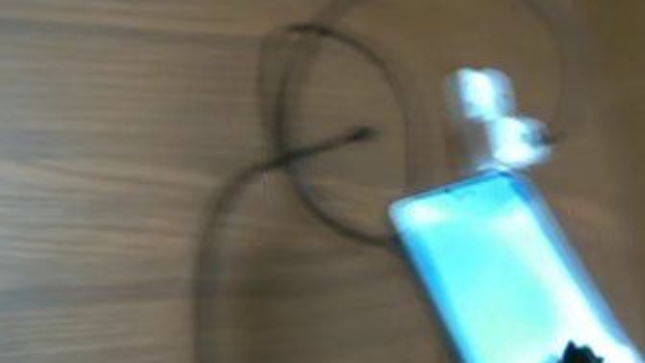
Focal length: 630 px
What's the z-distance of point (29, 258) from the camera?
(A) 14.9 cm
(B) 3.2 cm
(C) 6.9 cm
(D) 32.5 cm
(D)

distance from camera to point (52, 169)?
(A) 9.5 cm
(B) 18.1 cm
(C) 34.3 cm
(C)

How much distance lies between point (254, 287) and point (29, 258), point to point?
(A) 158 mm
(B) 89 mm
(A)

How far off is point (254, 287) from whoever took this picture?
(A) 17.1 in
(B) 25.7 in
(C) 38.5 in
(A)

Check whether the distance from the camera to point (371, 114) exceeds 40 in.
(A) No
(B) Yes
(A)

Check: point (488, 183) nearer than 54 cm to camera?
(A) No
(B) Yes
(B)

